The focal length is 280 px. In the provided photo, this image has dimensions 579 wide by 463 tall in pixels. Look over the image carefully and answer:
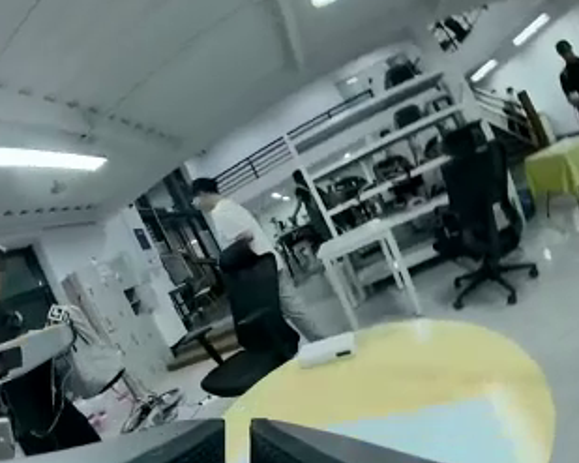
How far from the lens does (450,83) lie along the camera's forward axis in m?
2.938

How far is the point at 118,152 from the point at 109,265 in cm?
145.7

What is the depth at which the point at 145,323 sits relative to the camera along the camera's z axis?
3.281m

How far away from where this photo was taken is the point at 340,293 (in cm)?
210.6

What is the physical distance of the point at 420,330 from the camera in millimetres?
540

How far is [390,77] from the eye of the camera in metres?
2.834

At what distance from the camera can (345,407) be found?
428 mm

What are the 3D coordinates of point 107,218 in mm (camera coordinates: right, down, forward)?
(-2930, -303, 4057)

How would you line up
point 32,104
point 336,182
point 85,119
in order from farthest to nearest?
point 336,182 → point 85,119 → point 32,104

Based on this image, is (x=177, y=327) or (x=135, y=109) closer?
(x=135, y=109)

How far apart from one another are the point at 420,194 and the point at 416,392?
12.053 ft

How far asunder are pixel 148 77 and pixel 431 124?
276.2cm

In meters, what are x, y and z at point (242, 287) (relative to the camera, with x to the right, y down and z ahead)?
(-0.290, 0.351, 1.729)

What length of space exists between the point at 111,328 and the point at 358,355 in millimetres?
3225

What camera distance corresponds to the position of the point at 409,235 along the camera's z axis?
3.604 metres

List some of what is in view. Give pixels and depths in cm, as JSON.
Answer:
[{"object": "folder", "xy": [463, 435], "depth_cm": 27.3}, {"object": "table", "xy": [491, 358], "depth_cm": 37.1}]

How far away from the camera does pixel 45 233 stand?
9.815 feet

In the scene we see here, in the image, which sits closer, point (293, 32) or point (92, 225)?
point (293, 32)
